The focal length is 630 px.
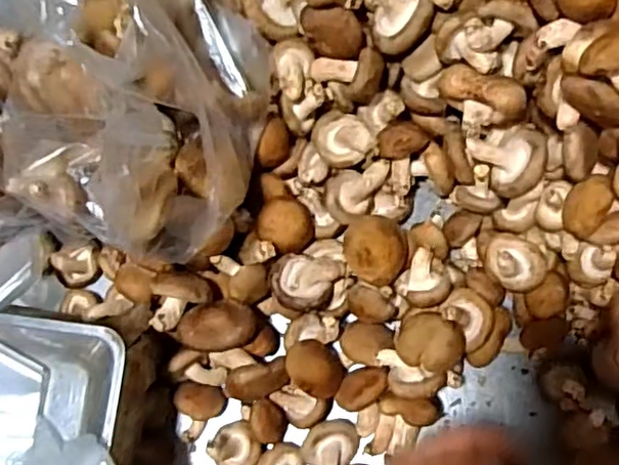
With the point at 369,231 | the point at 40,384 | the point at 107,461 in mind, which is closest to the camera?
the point at 107,461

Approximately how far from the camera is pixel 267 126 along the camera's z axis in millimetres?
512

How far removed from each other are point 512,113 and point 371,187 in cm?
11.5

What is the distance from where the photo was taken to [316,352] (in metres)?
0.479

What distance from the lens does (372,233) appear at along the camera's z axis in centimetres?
47.5

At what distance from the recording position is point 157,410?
1.654 feet

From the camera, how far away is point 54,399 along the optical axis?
426 mm

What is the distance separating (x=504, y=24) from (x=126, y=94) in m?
0.253

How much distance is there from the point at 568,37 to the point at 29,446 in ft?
1.449

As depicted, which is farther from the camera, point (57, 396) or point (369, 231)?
point (369, 231)

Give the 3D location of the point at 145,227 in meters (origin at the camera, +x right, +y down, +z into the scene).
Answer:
(-0.106, -0.001, 0.422)

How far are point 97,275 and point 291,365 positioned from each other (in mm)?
193

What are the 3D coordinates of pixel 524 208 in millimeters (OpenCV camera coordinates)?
(162, -16, 478)

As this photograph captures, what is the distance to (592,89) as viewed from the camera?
1.299ft

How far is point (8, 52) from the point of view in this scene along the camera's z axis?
0.514m

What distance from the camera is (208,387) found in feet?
1.649

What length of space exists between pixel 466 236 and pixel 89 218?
0.278 metres

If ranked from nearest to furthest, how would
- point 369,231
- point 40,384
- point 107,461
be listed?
point 107,461, point 40,384, point 369,231

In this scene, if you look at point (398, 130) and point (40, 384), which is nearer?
point (40, 384)

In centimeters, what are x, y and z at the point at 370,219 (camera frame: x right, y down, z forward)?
(4.7, -0.8, 48.4)

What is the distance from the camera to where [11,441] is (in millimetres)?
416

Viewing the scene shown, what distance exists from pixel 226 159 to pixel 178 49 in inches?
3.05
